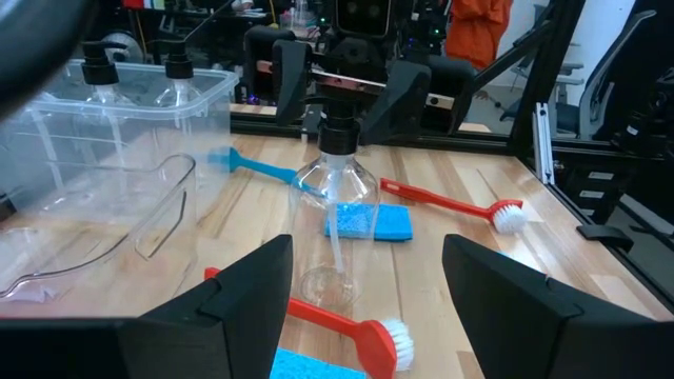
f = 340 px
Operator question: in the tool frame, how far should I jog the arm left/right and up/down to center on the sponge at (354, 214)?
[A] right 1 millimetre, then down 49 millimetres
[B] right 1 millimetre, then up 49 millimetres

A

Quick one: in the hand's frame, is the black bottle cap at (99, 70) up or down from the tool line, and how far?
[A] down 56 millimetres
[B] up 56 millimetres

B

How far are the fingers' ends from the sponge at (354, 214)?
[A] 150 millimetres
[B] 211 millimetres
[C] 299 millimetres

A

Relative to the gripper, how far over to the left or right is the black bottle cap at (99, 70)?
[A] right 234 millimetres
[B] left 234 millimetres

B

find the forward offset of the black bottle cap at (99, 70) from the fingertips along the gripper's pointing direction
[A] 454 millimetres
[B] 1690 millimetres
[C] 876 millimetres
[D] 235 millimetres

D

